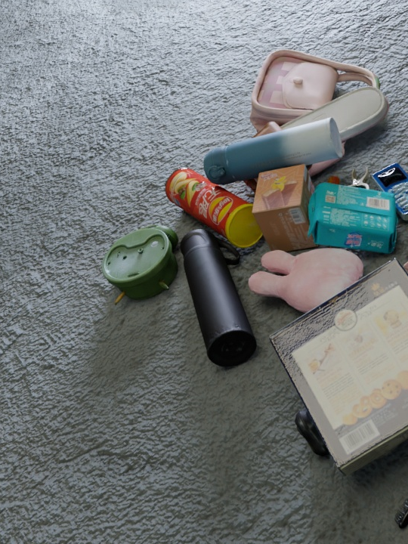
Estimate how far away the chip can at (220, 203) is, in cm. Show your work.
Edge pixels: (170, 174), (261, 237)
Real span parallel to the image plane ≈ 18.3 cm
Span in pixels = √((261 - 170)² + (237 - 174)²) = 111 px
Focal length ≈ 690 px
Distance = focal length × real span / span in pixels = 690 × 18.3 / 111 = 113.8 cm
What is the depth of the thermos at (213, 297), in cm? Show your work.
Edge pixels: (190, 231), (237, 365)
Real span parallel to the image plane ≈ 20.9 cm
Span in pixels = √((237 - 190)² + (365 - 231)²) = 142 px
Distance = focal length × real span / span in pixels = 690 × 20.9 / 142 = 101.6 cm
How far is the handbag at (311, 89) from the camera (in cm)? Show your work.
Edge pixels: (250, 123), (375, 75)
Real span parallel to the image plane ≈ 24.9 cm
Span in pixels = √((375 - 250)² + (123 - 75)²) = 134 px
Distance = focal length × real span / span in pixels = 690 × 24.9 / 134 = 128.2 cm
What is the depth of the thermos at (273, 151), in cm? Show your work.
Edge pixels: (204, 171), (340, 136)
Real span parallel to the image plane ≈ 22.1 cm
Span in pixels = √((340 - 204)² + (171 - 136)²) = 140 px
Distance = focal length × real span / span in pixels = 690 × 22.1 / 140 = 108.9 cm
